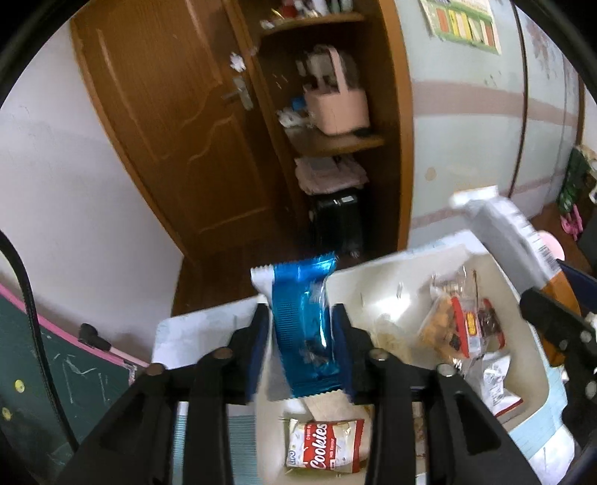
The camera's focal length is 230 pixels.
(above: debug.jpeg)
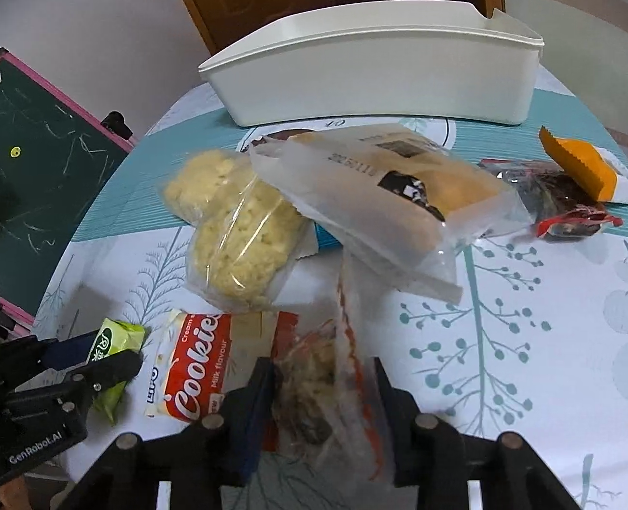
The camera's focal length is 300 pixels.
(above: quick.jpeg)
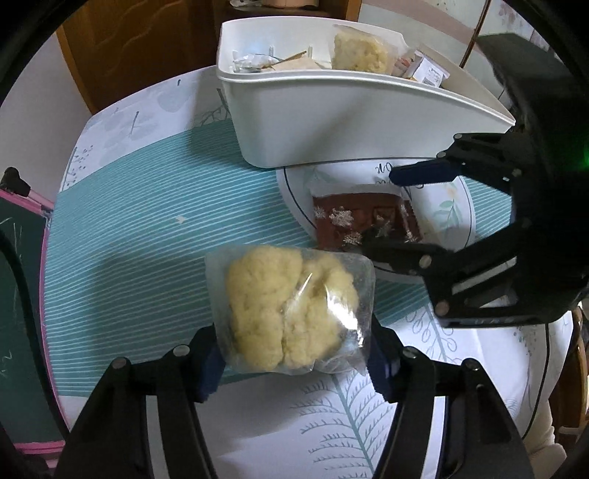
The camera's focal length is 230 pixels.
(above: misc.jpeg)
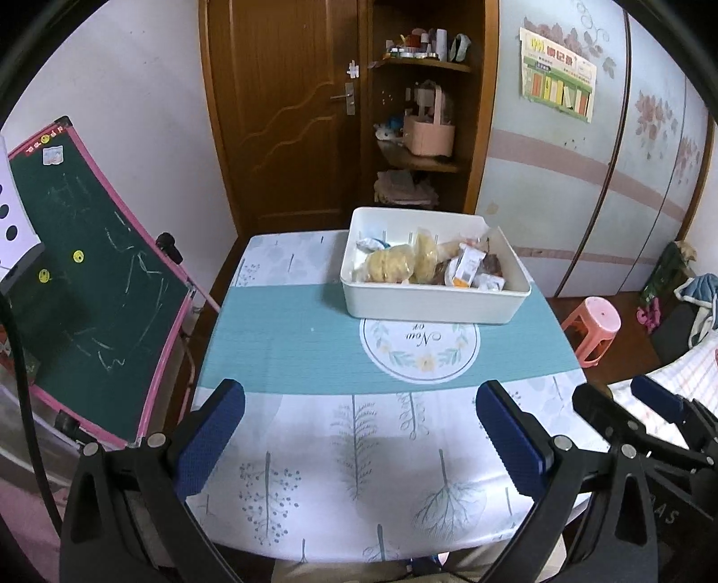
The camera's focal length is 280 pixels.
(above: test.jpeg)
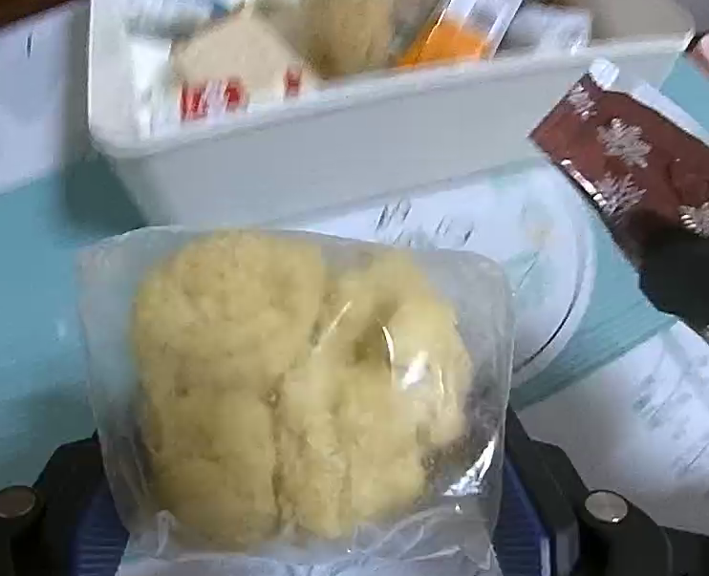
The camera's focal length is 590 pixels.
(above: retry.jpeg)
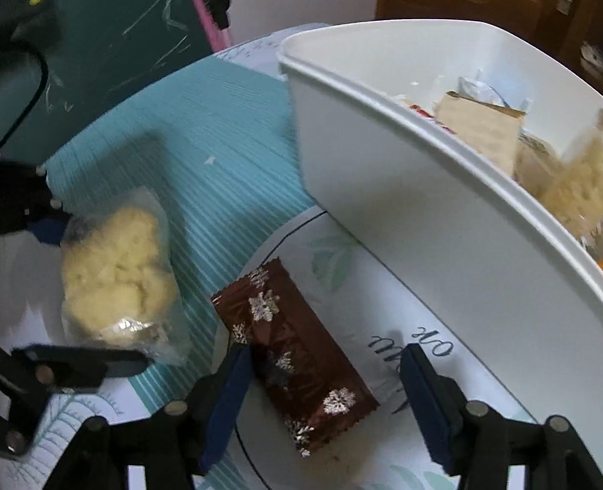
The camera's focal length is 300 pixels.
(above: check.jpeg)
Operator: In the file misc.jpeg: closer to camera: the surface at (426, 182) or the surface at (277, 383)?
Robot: the surface at (277, 383)
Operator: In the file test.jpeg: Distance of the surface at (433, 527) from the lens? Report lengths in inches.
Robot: 9.4 in
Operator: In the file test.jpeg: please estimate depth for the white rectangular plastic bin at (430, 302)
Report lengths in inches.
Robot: 16.4 in
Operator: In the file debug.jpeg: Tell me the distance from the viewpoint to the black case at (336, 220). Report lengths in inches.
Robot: 41.7 in
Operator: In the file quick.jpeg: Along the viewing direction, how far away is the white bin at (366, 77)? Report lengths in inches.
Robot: 8.3 in
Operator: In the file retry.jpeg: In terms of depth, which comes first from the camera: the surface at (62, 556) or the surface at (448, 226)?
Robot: the surface at (62, 556)
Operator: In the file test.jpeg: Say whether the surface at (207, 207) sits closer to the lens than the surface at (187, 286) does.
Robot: no
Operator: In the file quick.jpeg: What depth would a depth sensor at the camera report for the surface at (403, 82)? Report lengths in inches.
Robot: 8.0 in
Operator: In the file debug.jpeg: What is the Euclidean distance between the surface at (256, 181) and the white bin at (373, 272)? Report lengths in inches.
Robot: 45.6 in
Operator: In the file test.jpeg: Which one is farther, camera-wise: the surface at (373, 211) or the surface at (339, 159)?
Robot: the surface at (339, 159)
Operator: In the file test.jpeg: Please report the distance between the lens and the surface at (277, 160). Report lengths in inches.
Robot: 55.9 in
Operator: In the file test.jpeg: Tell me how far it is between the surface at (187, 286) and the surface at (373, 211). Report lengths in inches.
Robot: 22.4 in
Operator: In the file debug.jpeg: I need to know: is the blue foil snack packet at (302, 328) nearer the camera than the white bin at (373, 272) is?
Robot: yes
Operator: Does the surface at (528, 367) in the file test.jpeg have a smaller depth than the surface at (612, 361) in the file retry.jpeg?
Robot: no
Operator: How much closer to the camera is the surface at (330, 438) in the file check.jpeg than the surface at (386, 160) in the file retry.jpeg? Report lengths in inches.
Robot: 7.0 in
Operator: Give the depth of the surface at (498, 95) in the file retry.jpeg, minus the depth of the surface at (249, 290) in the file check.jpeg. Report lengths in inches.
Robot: 5.0 in
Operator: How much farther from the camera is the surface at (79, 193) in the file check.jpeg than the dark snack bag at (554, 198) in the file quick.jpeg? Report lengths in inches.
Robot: 2.8 in
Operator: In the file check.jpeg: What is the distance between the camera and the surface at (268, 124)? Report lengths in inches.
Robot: 8.5 in
